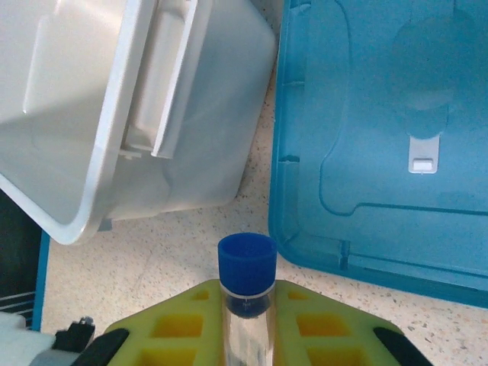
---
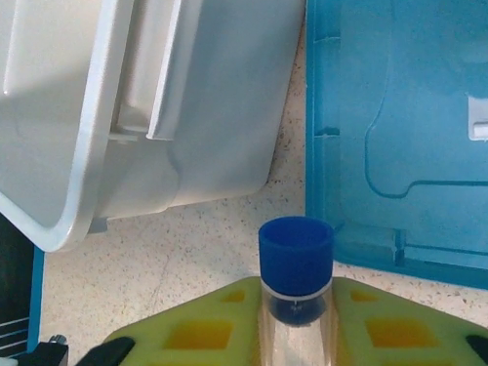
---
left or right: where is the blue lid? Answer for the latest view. Right
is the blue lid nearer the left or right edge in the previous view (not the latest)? Right
